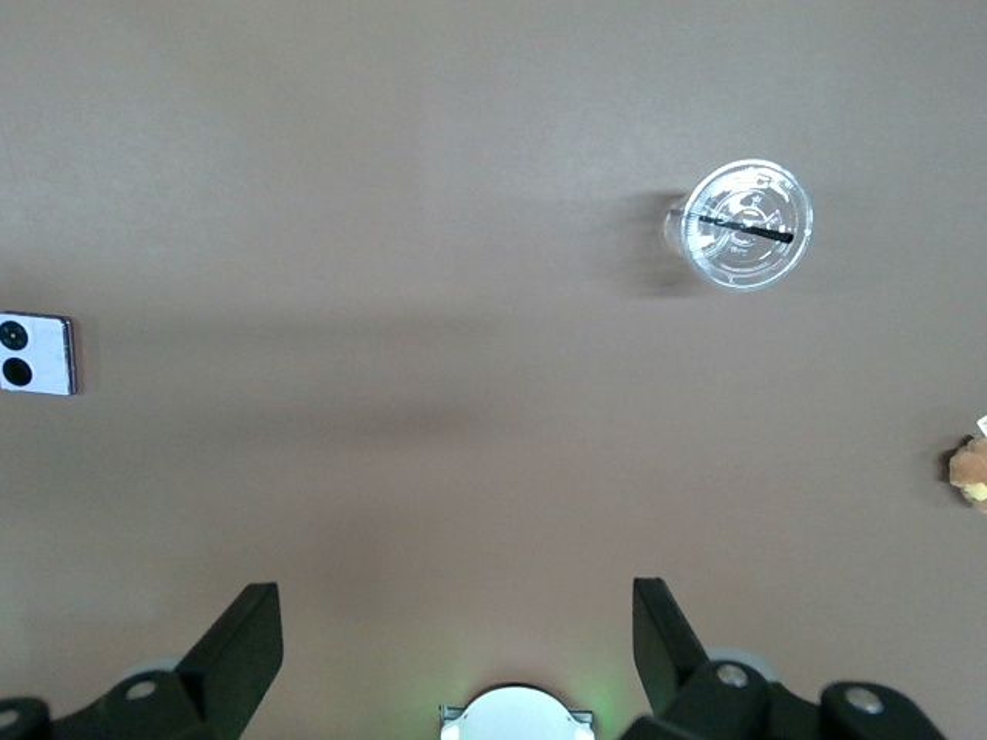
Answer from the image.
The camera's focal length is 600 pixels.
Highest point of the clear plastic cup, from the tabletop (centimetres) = 17.6
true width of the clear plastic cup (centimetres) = 10.0
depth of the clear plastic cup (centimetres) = 45.3
